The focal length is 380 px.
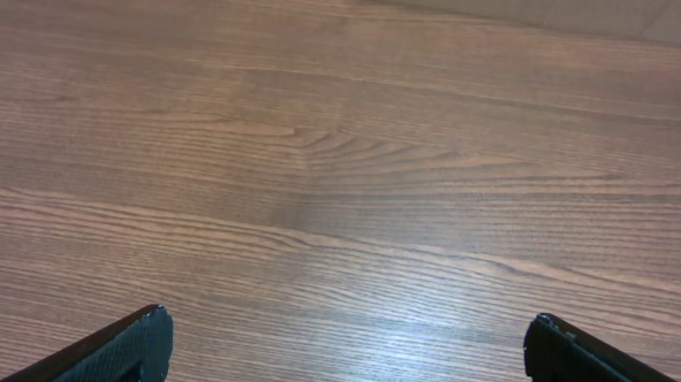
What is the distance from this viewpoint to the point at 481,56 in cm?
49.6

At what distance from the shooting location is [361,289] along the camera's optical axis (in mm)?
333

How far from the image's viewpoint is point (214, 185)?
378 mm

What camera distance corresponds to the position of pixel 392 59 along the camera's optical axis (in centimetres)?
48.4

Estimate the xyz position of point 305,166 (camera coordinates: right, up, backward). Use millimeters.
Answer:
(-36, 26, -395)

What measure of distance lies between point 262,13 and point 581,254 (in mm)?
488

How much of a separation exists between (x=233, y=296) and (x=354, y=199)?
0.14 metres

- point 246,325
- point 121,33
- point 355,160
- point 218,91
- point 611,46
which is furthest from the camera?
point 611,46

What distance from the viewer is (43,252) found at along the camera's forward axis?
1.103 feet

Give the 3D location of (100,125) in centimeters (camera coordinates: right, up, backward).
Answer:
(-25.8, 7.0, -40.8)

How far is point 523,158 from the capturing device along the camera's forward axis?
0.42m

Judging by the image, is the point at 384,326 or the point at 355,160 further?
the point at 355,160

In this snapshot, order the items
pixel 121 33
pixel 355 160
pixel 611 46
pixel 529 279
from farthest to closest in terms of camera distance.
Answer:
pixel 611 46, pixel 121 33, pixel 355 160, pixel 529 279

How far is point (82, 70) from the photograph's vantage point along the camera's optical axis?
17.61 inches

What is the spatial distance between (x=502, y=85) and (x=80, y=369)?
0.51m

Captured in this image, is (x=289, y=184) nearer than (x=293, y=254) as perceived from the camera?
No

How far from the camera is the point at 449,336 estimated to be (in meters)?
0.32

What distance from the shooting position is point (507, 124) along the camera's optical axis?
0.44 meters

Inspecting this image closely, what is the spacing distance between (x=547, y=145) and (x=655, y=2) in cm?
27.6

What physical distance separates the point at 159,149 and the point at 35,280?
158 millimetres

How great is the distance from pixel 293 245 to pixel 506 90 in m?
0.33

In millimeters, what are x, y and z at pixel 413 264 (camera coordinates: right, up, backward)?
(68, -68, -347)

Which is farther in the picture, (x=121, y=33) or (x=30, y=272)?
(x=121, y=33)
